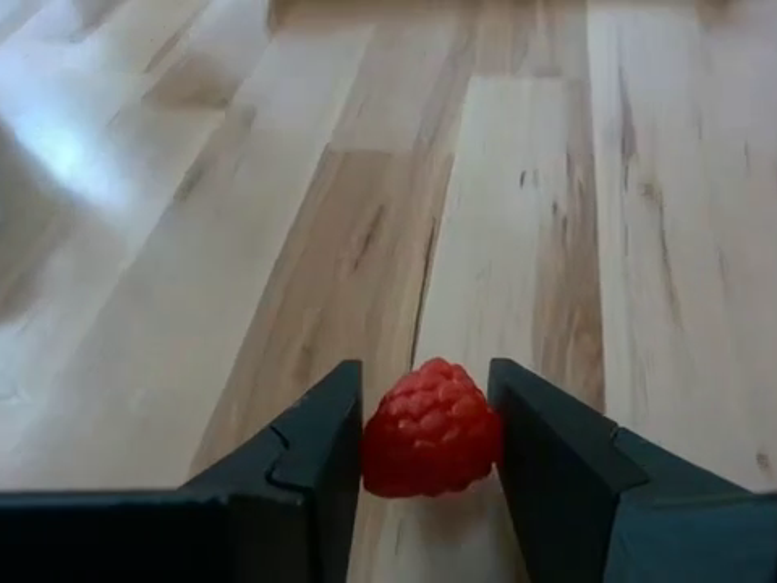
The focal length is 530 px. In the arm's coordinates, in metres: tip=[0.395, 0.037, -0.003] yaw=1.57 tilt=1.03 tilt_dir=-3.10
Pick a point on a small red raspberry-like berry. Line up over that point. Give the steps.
Small red raspberry-like berry: at (431, 428)
Going straight down, the gripper lands at: (435, 387)
Gap right in the picture ≈ -0.001 m
Gap up in the picture ≈ -0.015 m
Picture right, in the arm's axes = (cos(yaw), sin(yaw)) = (cos(1.57), sin(1.57)) = (0.001, 1.000)
Picture up, in the arm's axes = (-sin(yaw), cos(yaw)) = (-1.000, 0.001)
Move = gap right · picture right + gap up · picture up = -0.001 · (0.001, 1.000) + (-0.015) · (-1.000, 0.001) = (0.015, -0.001) m
Target = tip + move = (0.395, 0.037) + (0.015, -0.001) = (0.410, 0.036) m
Length of the move = √(0.015² + (-0.001)²) = 0.015 m
Already lined up (within 0.02 m)? 0.015 < 0.02, so yes
